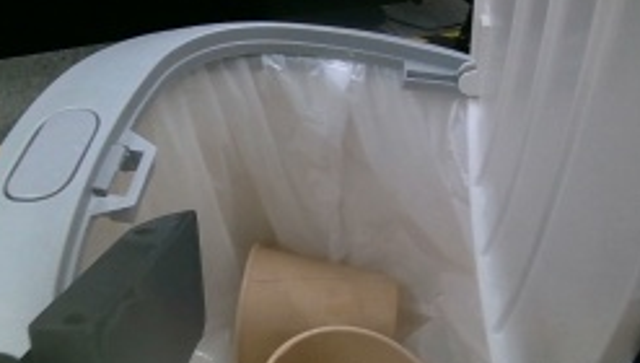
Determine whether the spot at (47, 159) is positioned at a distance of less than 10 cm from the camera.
No
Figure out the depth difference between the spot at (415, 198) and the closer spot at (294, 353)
~5.4 cm
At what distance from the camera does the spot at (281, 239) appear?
~31.9 cm
